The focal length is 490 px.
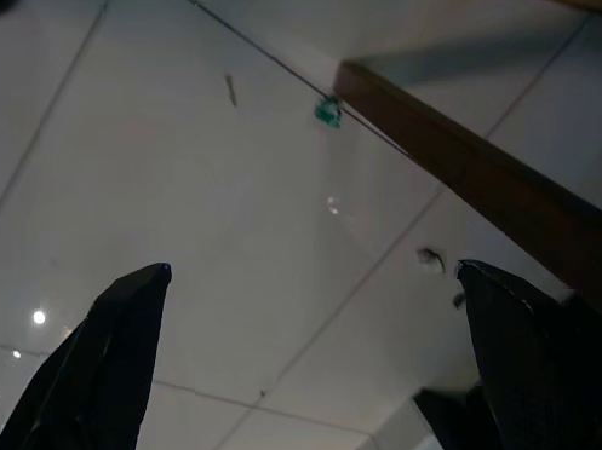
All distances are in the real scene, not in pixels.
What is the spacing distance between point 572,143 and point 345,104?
45.2cm

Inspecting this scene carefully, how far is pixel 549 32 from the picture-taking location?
79.0cm

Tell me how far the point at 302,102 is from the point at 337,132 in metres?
0.077

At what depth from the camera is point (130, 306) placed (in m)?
0.088

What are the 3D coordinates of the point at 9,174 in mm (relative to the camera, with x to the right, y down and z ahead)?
(-363, -62, 586)

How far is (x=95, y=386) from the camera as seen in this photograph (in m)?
0.073

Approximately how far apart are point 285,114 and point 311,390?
57.0 centimetres

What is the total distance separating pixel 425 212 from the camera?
861 millimetres

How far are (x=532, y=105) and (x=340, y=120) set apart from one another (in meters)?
0.350

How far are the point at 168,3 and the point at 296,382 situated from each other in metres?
0.709

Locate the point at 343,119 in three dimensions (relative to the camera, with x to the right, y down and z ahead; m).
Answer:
(0.062, -0.157, 0.722)

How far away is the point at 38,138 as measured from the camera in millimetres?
576

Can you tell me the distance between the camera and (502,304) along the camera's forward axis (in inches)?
3.86

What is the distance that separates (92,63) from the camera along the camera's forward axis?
1.829ft

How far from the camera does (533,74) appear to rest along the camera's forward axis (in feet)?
2.660

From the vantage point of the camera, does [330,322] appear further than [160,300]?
Yes

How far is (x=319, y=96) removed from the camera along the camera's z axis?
2.257ft

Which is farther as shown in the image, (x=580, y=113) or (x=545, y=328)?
(x=580, y=113)

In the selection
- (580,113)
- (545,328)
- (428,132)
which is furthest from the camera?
(580,113)

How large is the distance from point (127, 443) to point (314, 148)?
2.164 ft

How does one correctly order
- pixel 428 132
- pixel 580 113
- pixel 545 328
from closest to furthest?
1. pixel 545 328
2. pixel 428 132
3. pixel 580 113

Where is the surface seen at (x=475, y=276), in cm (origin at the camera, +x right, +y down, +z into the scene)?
(3.9, 1.1, 11.2)

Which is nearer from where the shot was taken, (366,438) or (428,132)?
(428,132)
